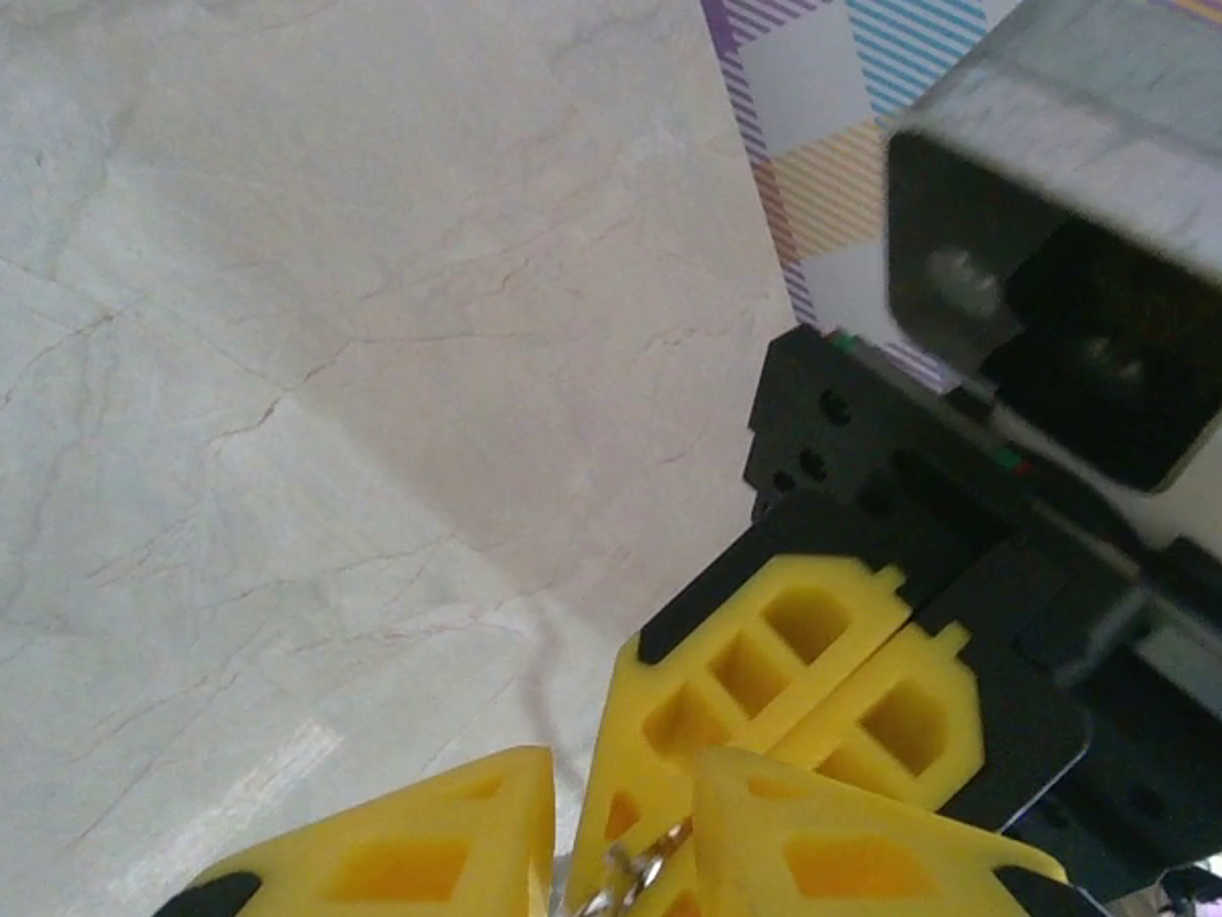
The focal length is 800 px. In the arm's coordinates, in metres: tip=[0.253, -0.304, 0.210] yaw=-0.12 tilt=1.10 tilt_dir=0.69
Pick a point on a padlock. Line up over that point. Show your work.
Padlock: at (623, 881)
Going straight down, the gripper lands at: (31, 736)
Error right in the picture ≈ 0.012 m
Error up in the picture ≈ -0.014 m
Picture right, in the arm's axes = (cos(yaw), sin(yaw)) = (cos(-0.12), sin(-0.12)) = (0.993, -0.120)
Picture up, in the arm's axes = (-sin(yaw), cos(yaw)) = (0.120, 0.993)
Move = error right × picture right + error up × picture up = 0.012 × (0.993, -0.120) + (-0.014) × (0.120, 0.993) = (0.010, -0.015) m
Target = tip + move = (0.253, -0.304) + (0.010, -0.015) = (0.263, -0.319) m
Length of the move = √(0.010² + (-0.015)²) = 0.018 m
Lined up already (within 0.02 m)? 0.018 < 0.02, so yes
